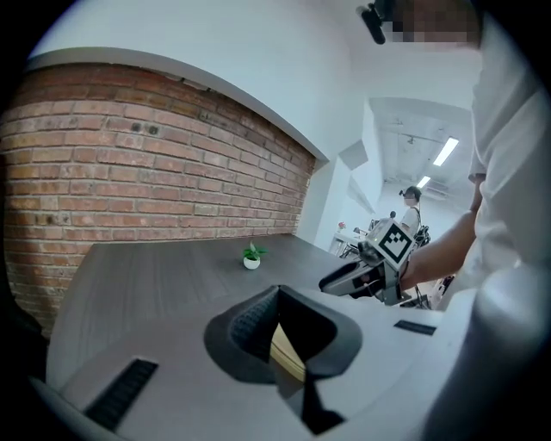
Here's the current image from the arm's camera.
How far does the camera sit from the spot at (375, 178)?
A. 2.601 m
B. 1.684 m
A
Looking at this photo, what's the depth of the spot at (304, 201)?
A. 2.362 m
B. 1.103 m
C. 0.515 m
B
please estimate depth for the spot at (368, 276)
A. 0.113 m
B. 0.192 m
B
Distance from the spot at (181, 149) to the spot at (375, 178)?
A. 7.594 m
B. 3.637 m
B
